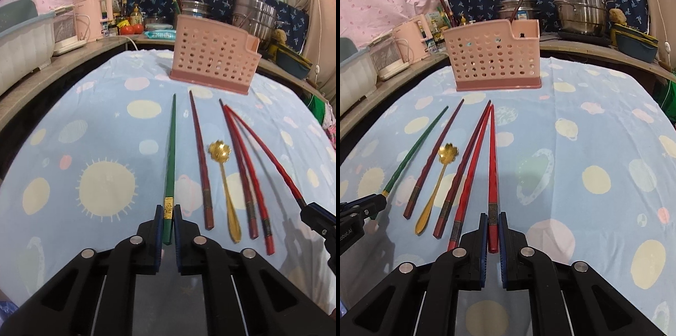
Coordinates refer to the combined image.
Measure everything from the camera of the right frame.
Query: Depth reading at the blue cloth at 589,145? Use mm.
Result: about 200 mm
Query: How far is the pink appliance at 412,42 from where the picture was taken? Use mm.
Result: about 560 mm
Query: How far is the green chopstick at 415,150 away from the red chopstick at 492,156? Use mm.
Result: about 124 mm
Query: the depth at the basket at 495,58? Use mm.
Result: about 281 mm
